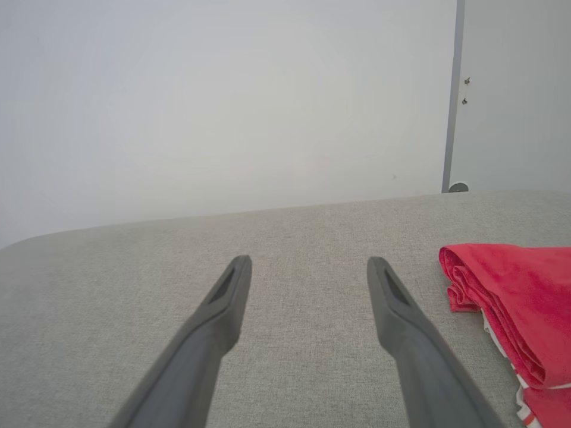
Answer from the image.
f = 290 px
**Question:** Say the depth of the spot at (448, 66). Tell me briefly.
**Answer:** I'd say 514mm.

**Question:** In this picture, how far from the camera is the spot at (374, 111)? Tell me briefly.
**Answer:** Depth: 574mm.

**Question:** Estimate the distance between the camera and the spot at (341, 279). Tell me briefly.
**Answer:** 292mm.

